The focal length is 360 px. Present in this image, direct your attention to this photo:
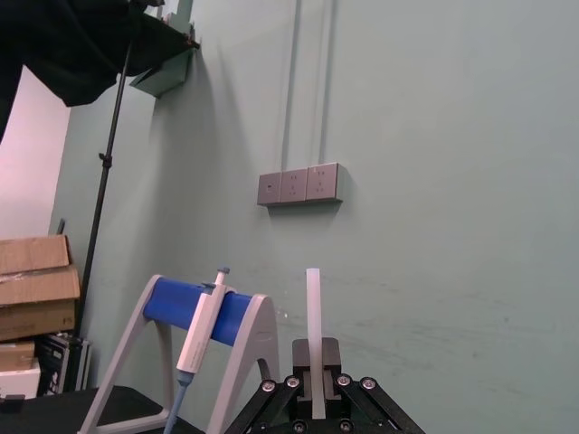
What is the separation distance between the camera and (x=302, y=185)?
0.90m

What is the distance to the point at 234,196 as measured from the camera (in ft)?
3.71

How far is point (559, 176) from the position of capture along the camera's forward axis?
589mm

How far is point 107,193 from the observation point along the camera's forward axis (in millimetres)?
1800

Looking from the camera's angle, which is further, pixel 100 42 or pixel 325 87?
pixel 100 42

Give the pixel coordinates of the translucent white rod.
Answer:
(313, 307)

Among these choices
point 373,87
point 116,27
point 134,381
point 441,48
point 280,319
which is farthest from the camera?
point 134,381

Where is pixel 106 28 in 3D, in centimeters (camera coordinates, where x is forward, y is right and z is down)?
(109.4, -57.9, -60.3)

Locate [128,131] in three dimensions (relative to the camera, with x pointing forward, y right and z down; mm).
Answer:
(1754, -817, -452)

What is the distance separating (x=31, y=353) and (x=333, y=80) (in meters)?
1.65

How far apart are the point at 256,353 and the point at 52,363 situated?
155.8cm

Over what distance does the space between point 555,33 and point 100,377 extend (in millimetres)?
1878

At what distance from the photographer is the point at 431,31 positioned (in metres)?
0.78

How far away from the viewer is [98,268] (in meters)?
1.73

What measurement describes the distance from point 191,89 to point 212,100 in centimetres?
17.9

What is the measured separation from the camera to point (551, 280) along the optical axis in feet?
1.88

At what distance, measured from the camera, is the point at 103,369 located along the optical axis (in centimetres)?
153.0

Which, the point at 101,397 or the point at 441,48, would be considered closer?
the point at 101,397
